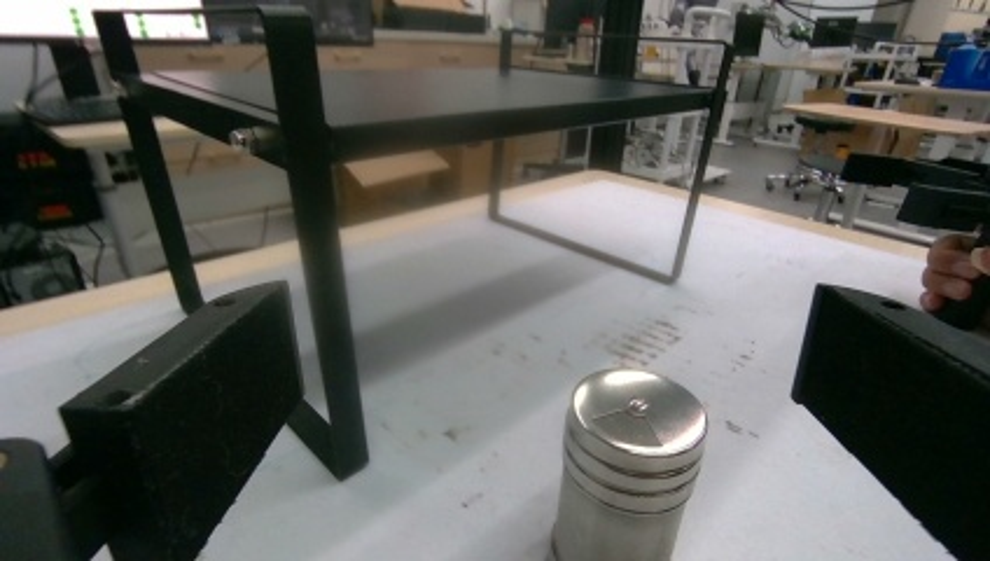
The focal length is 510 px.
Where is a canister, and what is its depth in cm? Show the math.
Pixel: (629, 480)
Opposite edges: (562, 460), (697, 476)
Span in pixels = sqrt((697 - 562)**2 + (476 - 460)**2) = 136 px
True span ~ 3.8 cm
Depth = focal length * true span / span in pixels = 510 * 3.8 / 136 = 14.2 cm
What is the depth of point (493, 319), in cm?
35.1
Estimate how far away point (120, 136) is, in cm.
102.5
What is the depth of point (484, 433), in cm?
25.1
